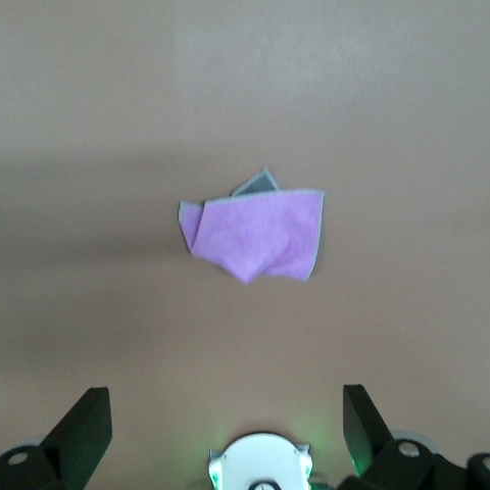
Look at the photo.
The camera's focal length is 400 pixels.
What is the forward (approach-axis) distance from the jaw tips to the purple cloth at (x=255, y=234), in millimeters? Format: JSON
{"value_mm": 390}
pointing line of jaws within 10 mm of the purple cloth at (x=255, y=234)
Format: JSON
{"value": false}
